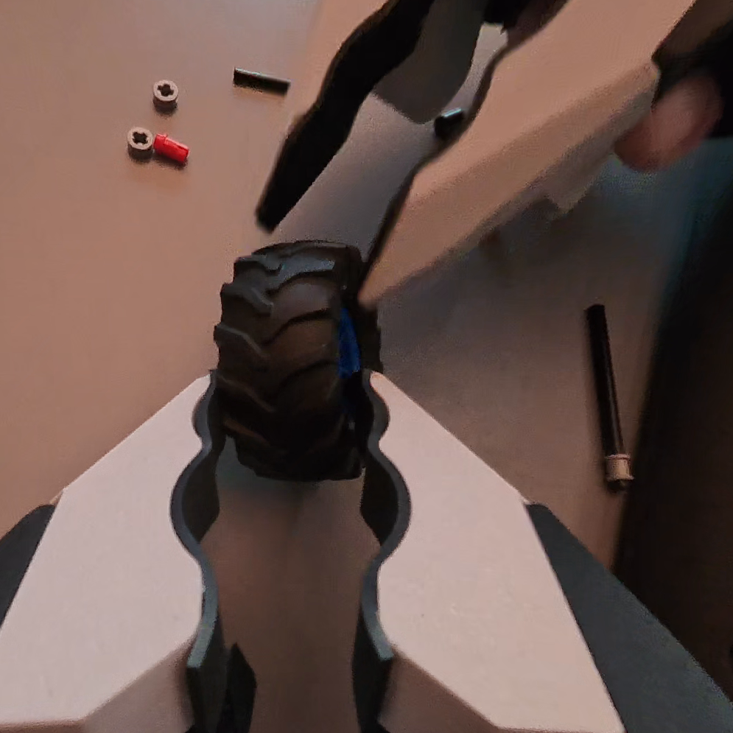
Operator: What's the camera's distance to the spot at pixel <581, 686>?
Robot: 6.6 cm
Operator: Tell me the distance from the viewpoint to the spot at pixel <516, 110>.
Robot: 12.0 cm
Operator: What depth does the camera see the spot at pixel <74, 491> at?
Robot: 8.9 cm
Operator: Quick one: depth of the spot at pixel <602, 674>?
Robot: 6.8 cm
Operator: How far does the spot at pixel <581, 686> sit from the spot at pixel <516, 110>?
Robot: 9.8 cm
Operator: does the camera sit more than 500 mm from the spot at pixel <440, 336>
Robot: no
